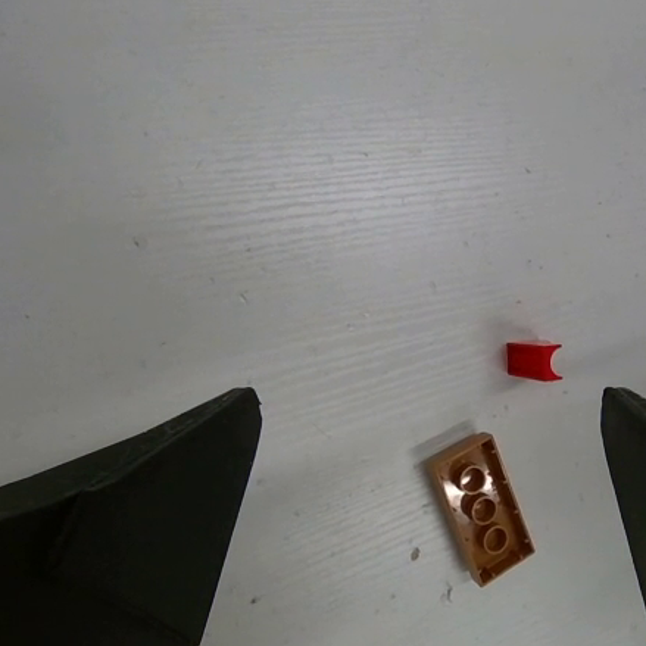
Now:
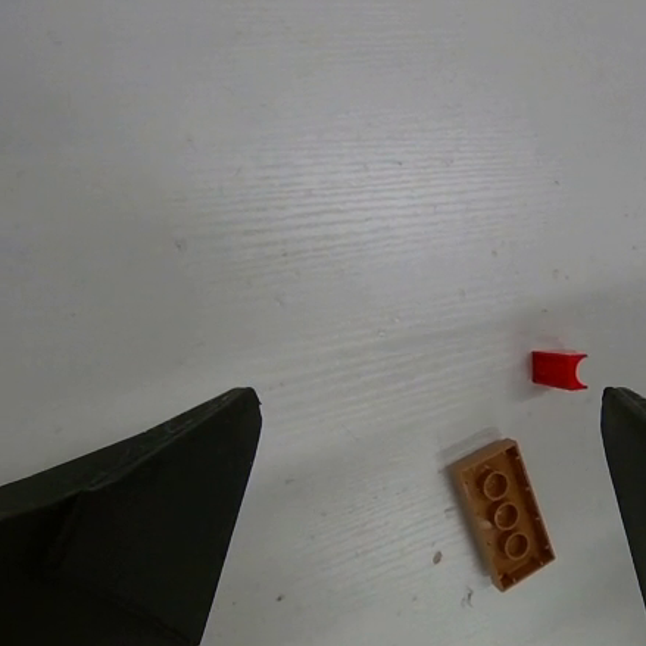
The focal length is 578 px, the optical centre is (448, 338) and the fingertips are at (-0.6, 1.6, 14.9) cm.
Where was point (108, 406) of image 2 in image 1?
[67, 410]
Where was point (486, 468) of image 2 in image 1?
[462, 462]
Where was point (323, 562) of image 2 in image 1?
[298, 563]
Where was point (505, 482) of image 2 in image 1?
[481, 476]
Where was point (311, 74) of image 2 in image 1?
[271, 63]
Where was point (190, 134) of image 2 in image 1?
[146, 128]
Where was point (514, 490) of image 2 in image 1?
[491, 484]
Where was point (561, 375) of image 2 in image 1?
[536, 367]
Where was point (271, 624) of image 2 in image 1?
[246, 627]
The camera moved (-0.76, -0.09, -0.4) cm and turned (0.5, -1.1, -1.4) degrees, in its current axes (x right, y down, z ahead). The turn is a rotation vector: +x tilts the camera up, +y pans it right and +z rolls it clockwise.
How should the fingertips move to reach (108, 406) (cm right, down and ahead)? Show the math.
In image 1: (67, 410)
Lens distortion: small
Without the rotation = (67, 410) rotated by (-0.5, 1.1, 1.4) degrees = (81, 405)
Parallax in x = 81 - 108 = -27 px
Pixels from centre = 81 - 448 = -367 px
Depth = (focal length * move right - pixels from centre * move ahead) / parallax = (578 * (-0.76) - (-367) * (-0.4)) / (-27) = (-439.28 - 146.8) / (-27) = -586.08 / (-27) = 21.7 cm
Right of the camera = (x - centre x) * depth / focal length = (108 - 448) * 21.7 / 578 = -12.8 cm
Down from the camera = (y - centre y) * depth / focal length = (406 - 338) * 21.7 / 578 = 2.6 cm
Offset = (right, down, depth) - fingertips = (-12.8, 2.6, 21.7) - (-0.6, 1.6, 14.9) = (-12.2, 1.0, 6.8) cm
Between the fingers? no
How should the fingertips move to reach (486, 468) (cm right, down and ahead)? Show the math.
In image 1: (462, 462)
Lens distortion: small
Without the rotation = (462, 462) rotated by (-0.5, 1.1, 1.4) degrees = (470, 468)
Parallax in x = 470 - 486 = -16 px
Pixels from centre = 470 - 448 = 22 px
Depth = (focal length * move right - pixels from centre * move ahead) / parallax = (578 * (-0.76) - 22 * (-0.4)) / (-16) = (-439.28 - (-8.8)) / (-16) = -430.48 / (-16) = 26.9 cm
Right of the camera = (x - centre x) * depth / focal length = (486 - 448) * 26.9 / 578 = 1.8 cm
Down from the camera = (y - centre y) * depth / focal length = (468 - 338) * 26.9 / 578 = 6.1 cm
Offset = (right, down, depth) - fingertips = (1.8, 6.1, 26.9) - (-0.6, 1.6, 14.9) = (2.4, 4.5, 12.0) cm
Between the fingers? no
